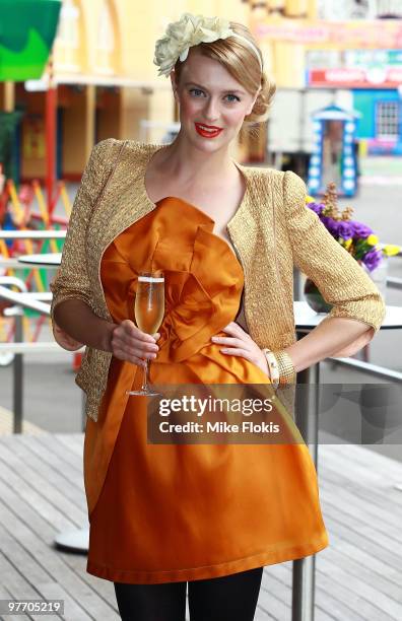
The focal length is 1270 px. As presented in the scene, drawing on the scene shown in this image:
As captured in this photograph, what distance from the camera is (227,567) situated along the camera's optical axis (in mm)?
2182

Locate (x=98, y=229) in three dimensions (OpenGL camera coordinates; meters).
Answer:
(-0.18, 0.14, -2.27)

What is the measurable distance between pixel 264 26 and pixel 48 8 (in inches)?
1042

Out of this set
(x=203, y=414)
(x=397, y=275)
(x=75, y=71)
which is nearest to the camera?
(x=203, y=414)

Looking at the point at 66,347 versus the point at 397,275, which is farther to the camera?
the point at 397,275

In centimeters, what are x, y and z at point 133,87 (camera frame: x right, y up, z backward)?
(-199, 656, -3753)

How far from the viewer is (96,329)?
88.2 inches

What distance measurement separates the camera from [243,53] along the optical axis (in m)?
2.19

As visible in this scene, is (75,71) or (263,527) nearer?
(263,527)

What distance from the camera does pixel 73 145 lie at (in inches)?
1409

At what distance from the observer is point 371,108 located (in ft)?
182

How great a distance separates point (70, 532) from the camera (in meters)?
4.52

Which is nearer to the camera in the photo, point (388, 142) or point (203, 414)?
point (203, 414)

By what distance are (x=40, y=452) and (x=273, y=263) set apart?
3.81 meters

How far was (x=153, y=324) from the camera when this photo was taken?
2.12 metres

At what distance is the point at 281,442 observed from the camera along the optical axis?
2.23 m

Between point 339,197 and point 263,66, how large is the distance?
32846 millimetres

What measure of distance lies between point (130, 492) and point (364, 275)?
0.58m

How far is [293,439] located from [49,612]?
185cm

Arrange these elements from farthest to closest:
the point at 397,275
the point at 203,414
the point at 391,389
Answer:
the point at 397,275
the point at 391,389
the point at 203,414

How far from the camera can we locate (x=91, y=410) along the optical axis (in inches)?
91.7

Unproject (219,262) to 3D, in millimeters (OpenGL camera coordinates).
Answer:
(33, 84, -2213)

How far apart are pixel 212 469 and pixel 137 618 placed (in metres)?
0.30
